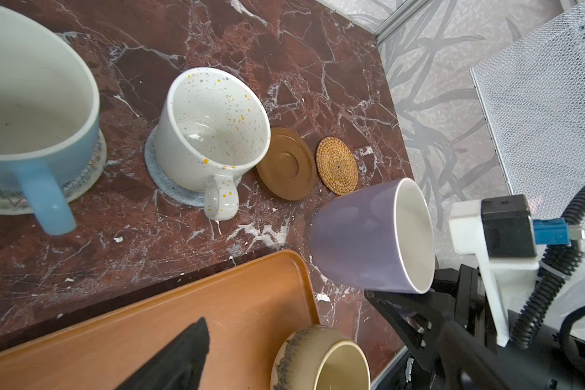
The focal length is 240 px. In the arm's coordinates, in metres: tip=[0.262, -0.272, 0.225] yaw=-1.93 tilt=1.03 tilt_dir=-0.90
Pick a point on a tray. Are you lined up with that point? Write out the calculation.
Tray: pixel (57, 373)
Going straight down, the gripper lands at: (184, 313)
Error right in the picture ≈ -0.079 m
Error up in the picture ≈ -0.036 m
Picture right, in the arm's axes = (cos(yaw), sin(yaw)) = (cos(-1.93), sin(-1.93)) = (-0.352, -0.936)
Picture up, in the arm's axes = (-sin(yaw), cos(yaw)) = (0.936, -0.352)
Move = error right × picture right + error up × picture up = -0.079 × (-0.352, -0.936) + (-0.036) × (0.936, -0.352) = (-0.006, 0.087) m
Goal = tip + move = (0.262, -0.272) + (-0.006, 0.087) = (0.256, -0.185) m
Length of the move = √((-0.006)² + 0.087²) = 0.087 m
Lined up (within 0.02 m)? 0.087 ≥ 0.02, so no
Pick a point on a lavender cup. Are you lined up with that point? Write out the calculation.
Lavender cup: pixel (372, 232)
Going straight down, the gripper lands at: (184, 313)
Error right in the picture ≈ 0.075 m
Error up in the picture ≈ 0.056 m
Picture right, in the arm's axes = (cos(yaw), sin(yaw)) = (cos(-1.93), sin(-1.93)) = (-0.352, -0.936)
Picture up, in the arm's axes = (-sin(yaw), cos(yaw)) = (0.936, -0.352)
Move = error right × picture right + error up × picture up = 0.075 × (-0.352, -0.936) + 0.056 × (0.936, -0.352) = (0.026, -0.090) m
Goal = tip + move = (0.262, -0.272) + (0.026, -0.090) = (0.288, -0.362) m
Length of the move = √(0.026² + (-0.090)²) = 0.094 m
Lined up (within 0.02 m)? 0.094 ≥ 0.02, so no
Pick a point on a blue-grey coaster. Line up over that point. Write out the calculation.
Blue-grey coaster: pixel (185, 196)
Going straight down, the gripper lands at: (184, 313)
Error right in the picture ≈ -0.019 m
Error up in the picture ≈ 0.111 m
Picture right, in the arm's axes = (cos(yaw), sin(yaw)) = (cos(-1.93), sin(-1.93)) = (-0.352, -0.936)
Picture up, in the arm's axes = (-sin(yaw), cos(yaw)) = (0.936, -0.352)
Move = error right × picture right + error up × picture up = -0.019 × (-0.352, -0.936) + 0.111 × (0.936, -0.352) = (0.111, -0.021) m
Goal = tip + move = (0.262, -0.272) + (0.111, -0.021) = (0.373, -0.293) m
Length of the move = √(0.111² + (-0.021)²) = 0.113 m
Lined up to begin with (within 0.02 m)? 0.113 ≥ 0.02, so no
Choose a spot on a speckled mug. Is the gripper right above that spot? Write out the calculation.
Speckled mug: pixel (211, 141)
Going straight down, the gripper lands at: (184, 313)
Error right in the picture ≈ -0.006 m (measured in the arm's xy plane; from this camera angle, the point appears right of the landing spot)
Error up in the picture ≈ 0.178 m
Picture right, in the arm's axes = (cos(yaw), sin(yaw)) = (cos(-1.93), sin(-1.93)) = (-0.352, -0.936)
Picture up, in the arm's axes = (-sin(yaw), cos(yaw)) = (0.936, -0.352)
Move = error right × picture right + error up × picture up = -0.006 × (-0.352, -0.936) + 0.178 × (0.936, -0.352) = (0.169, -0.057) m
Goal = tip + move = (0.262, -0.272) + (0.169, -0.057) = (0.431, -0.329) m
Length of the move = √(0.169² + (-0.057)²) = 0.178 m
Lined up (within 0.02 m)? 0.178 ≥ 0.02, so no
